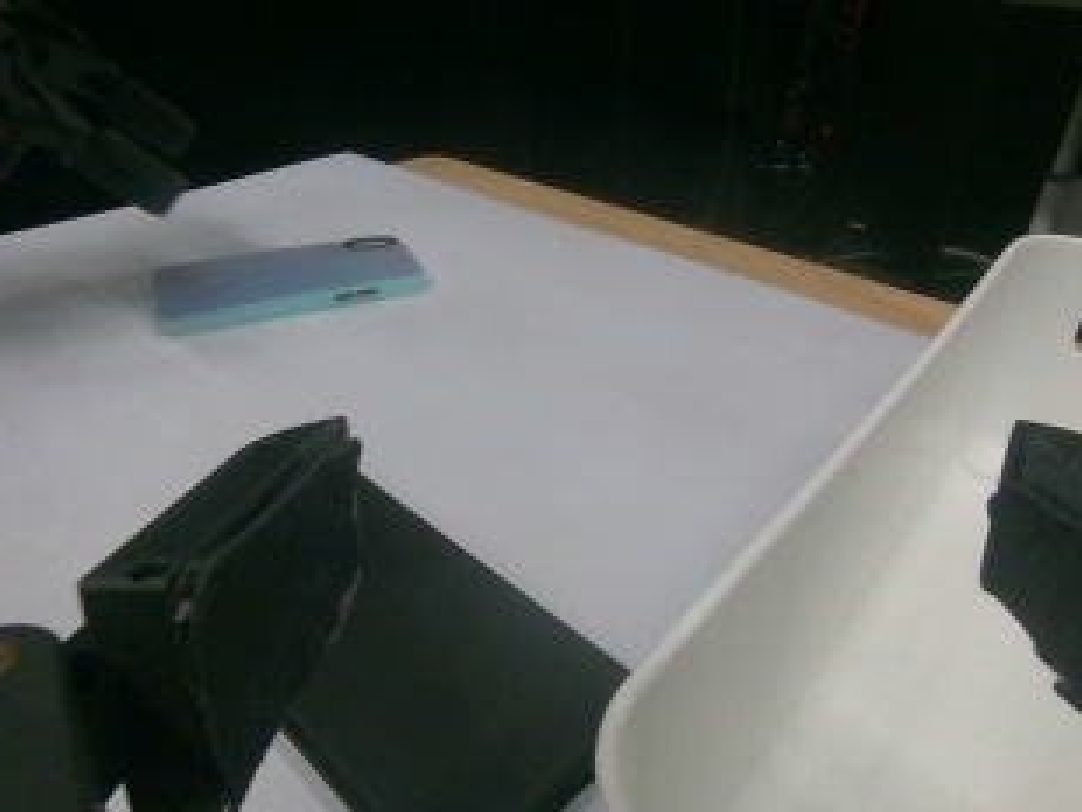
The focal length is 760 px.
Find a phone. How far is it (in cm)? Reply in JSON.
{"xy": [292, 281], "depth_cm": 43.8}
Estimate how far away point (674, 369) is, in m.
0.380
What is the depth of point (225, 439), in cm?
32.6
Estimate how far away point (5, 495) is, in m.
0.292
